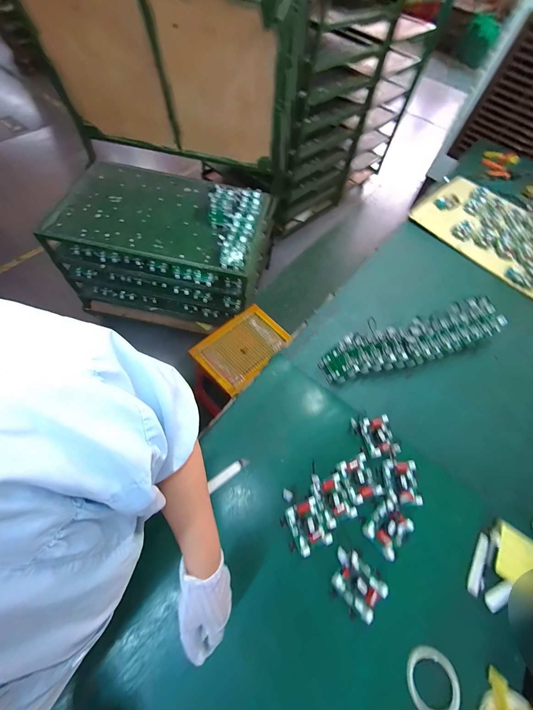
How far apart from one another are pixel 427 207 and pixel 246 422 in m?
1.176

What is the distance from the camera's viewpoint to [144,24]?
888 millimetres

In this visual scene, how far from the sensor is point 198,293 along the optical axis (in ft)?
4.354

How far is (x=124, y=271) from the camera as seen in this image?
128.6cm

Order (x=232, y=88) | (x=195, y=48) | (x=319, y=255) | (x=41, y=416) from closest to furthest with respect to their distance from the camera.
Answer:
1. (x=41, y=416)
2. (x=195, y=48)
3. (x=232, y=88)
4. (x=319, y=255)

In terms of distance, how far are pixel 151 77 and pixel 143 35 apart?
120mm

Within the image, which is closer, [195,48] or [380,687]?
[380,687]

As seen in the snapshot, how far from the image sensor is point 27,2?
866mm

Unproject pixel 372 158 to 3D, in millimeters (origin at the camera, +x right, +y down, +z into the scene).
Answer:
(810, -1509, 2197)

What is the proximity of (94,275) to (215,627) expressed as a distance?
140.3 cm

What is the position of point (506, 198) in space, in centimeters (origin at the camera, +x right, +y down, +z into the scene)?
(110.2, -71.9, 131.6)

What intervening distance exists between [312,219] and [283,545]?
2.200 meters

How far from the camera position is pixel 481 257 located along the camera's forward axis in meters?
1.103

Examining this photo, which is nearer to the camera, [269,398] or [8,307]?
[8,307]

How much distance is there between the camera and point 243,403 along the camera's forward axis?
0.749 m

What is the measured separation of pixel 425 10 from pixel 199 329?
2039 mm

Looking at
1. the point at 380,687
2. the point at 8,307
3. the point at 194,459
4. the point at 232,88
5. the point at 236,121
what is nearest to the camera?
the point at 8,307

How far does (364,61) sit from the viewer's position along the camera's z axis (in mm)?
1437

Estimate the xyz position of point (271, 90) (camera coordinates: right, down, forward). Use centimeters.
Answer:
(1.7, -94.4, 102.0)

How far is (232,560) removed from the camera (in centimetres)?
59.3

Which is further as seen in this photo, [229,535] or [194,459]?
[229,535]

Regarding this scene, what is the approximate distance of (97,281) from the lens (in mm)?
1358

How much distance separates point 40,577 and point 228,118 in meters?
1.444
